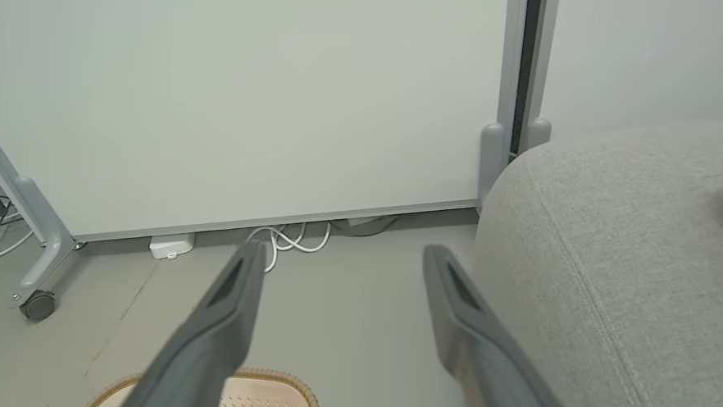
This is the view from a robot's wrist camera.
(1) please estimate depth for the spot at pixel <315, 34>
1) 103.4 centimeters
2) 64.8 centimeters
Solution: 2
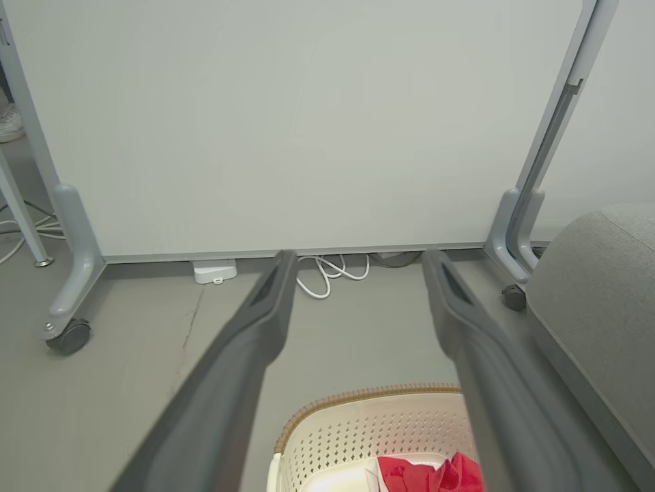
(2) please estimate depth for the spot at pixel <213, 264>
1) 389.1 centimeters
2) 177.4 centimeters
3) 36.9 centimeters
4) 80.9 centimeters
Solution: 4
